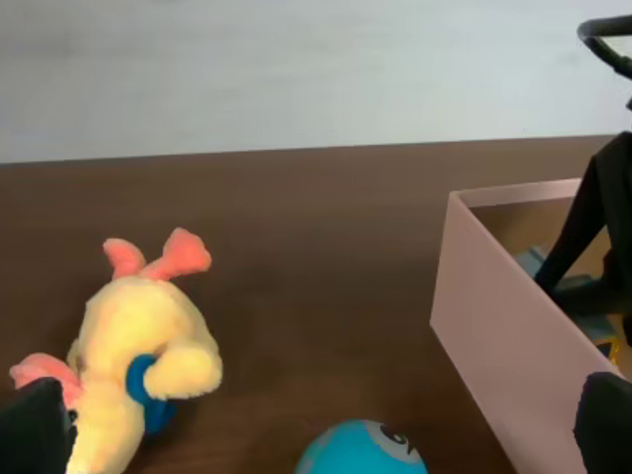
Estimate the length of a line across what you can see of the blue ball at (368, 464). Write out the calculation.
Real span ≈ 5.1 cm
Endpoints: (298, 464), (423, 464)
Span in pixels = 423 - 298 = 125 px
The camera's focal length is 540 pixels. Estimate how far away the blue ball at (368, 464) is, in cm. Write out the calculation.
Distance = focal length × real span / span in pixels = 540 × 5.1 / 125 = 22.0 cm
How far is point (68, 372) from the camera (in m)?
0.25
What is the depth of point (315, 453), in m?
0.22
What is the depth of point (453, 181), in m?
0.56
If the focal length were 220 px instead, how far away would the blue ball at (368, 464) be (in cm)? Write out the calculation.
Distance = focal length × real span / span in pixels = 220 × 5.1 / 125 = 9.0 cm
